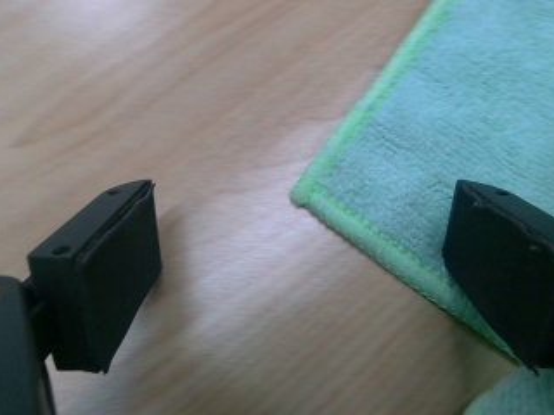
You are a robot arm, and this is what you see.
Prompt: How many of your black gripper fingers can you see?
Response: I can see two black gripper fingers.

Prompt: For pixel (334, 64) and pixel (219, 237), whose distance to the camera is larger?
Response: Pixel (334, 64).

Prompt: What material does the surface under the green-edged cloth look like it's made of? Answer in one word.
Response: Wood

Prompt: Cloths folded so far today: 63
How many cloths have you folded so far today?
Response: 63 cloths

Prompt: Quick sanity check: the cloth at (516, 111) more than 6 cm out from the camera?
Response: Yes.

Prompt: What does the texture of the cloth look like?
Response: The cloth looks soft and fuzzy, with a short pile.

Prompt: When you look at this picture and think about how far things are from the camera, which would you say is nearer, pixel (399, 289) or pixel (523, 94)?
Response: Pixel (399, 289).

